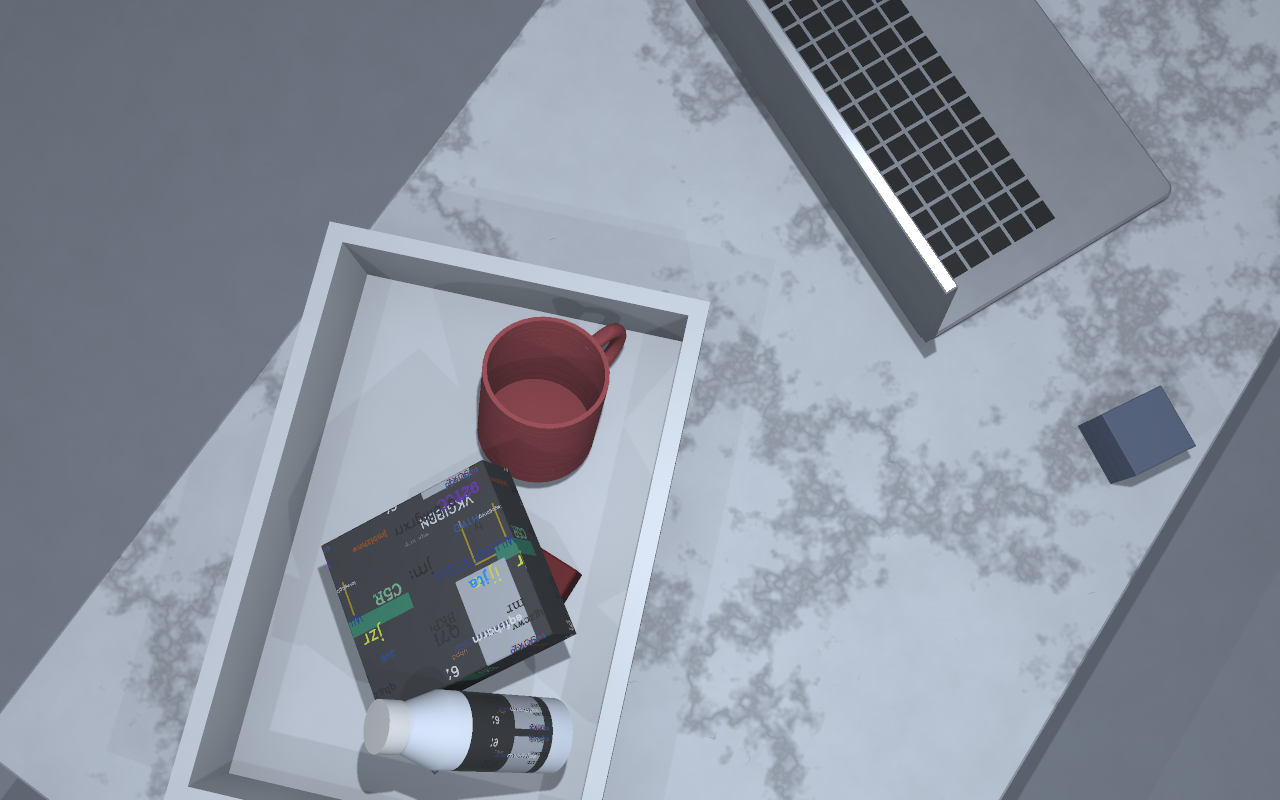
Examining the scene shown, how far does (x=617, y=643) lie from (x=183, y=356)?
117.8cm

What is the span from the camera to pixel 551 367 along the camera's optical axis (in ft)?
2.677

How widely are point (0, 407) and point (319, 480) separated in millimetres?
1100

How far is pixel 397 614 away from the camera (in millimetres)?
707

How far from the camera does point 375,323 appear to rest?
0.847m

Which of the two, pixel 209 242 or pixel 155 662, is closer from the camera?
pixel 155 662

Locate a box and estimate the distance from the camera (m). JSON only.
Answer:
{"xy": [447, 587], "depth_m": 0.701}

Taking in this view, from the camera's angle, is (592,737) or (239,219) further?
(239,219)

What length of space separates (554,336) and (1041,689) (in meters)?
0.407

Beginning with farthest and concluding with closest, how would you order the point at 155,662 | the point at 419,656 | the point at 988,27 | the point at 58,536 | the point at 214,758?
the point at 58,536 → the point at 988,27 → the point at 155,662 → the point at 214,758 → the point at 419,656

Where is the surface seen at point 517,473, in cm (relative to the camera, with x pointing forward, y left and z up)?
(79.0, 8.2, -4.9)

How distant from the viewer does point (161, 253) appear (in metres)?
1.725

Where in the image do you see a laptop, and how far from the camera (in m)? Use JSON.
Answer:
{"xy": [944, 138], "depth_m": 0.864}

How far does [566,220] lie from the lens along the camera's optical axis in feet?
2.838

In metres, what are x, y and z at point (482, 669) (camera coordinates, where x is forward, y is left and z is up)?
(0.688, 0.092, -0.158)

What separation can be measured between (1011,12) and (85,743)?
84.1cm

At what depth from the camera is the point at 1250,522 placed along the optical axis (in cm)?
164.1

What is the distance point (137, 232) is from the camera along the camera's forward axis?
1732mm

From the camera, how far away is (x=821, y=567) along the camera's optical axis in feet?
2.673
